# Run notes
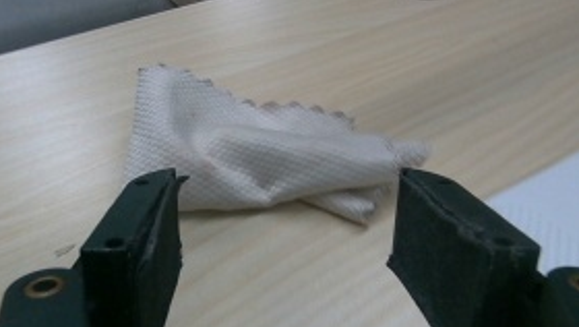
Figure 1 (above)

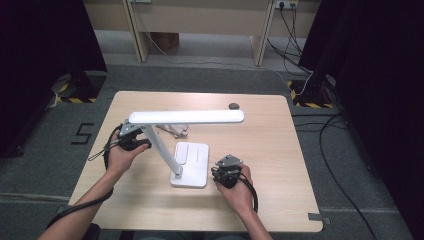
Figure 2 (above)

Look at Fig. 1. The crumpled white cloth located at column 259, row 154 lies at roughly 22 cm from the camera.
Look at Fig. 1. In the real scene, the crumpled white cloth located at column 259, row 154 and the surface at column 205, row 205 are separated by 4 cm, point to point.
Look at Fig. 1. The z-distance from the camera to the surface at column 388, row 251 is 21 cm.
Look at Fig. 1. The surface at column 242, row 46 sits 34 cm from the camera.
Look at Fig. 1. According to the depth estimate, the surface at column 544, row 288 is 7 cm from the camera.
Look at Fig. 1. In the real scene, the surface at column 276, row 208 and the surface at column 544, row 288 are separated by 16 cm, point to point.
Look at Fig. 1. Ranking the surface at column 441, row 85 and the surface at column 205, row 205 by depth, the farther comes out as the surface at column 441, row 85.
